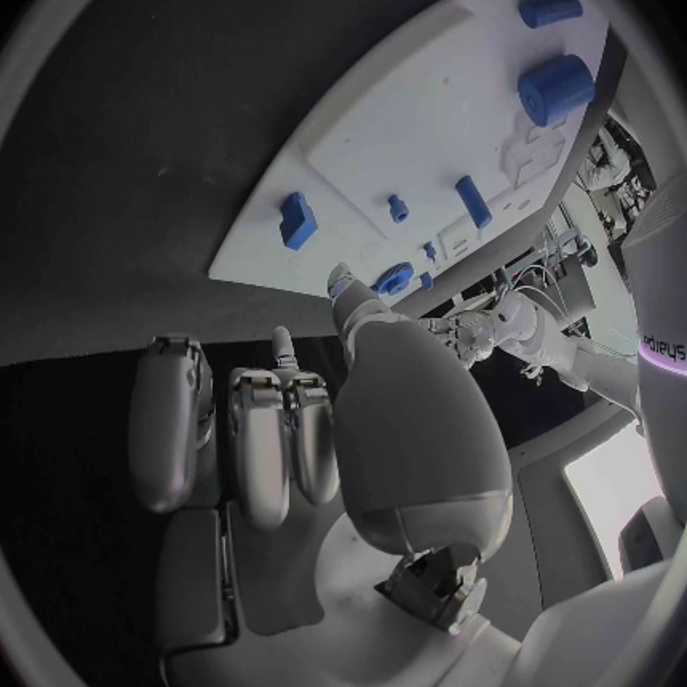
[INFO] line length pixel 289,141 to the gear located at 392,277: 22.2 centimetres
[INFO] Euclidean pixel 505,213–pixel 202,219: 37.6 centimetres
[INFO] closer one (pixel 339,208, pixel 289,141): Pixel 289,141
